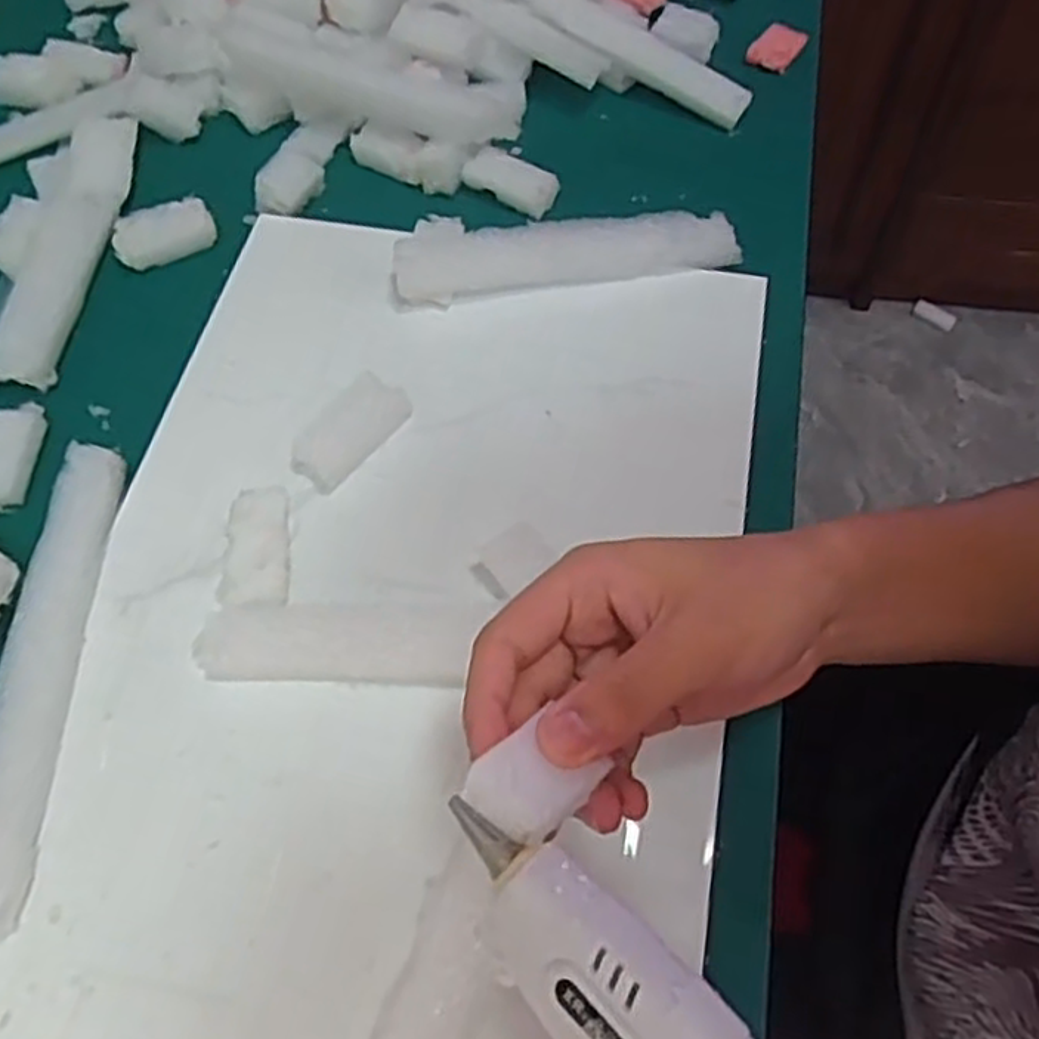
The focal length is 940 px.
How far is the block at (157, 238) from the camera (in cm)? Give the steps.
Edge pixels: (112, 249), (215, 221)
True span ≈ 6.3 cm
Apparent span = √((215 - 112)² + (249 - 221)²) = 107 px
Depth = focal length · true span / apparent span = 940 · 6.3 / 107 = 55.3 cm
